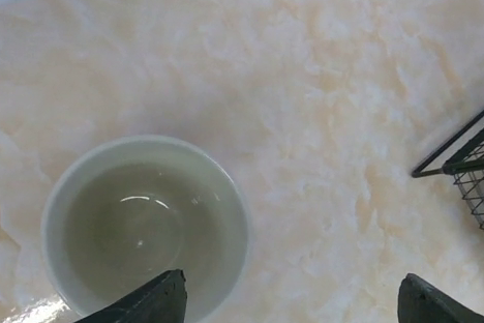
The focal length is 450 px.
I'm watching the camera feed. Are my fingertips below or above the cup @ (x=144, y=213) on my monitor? below
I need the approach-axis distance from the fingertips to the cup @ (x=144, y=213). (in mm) 95 mm
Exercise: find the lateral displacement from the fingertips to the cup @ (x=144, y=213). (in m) left: 0.085 m
